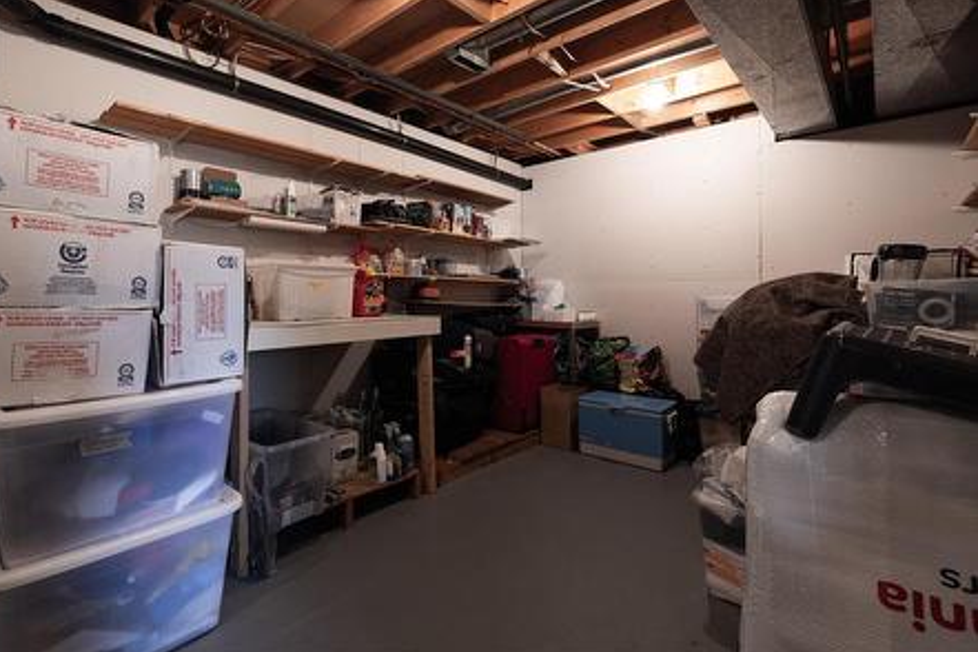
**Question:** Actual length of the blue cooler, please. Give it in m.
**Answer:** Around 0.49 m.

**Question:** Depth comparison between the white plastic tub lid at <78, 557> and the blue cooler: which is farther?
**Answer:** The blue cooler.

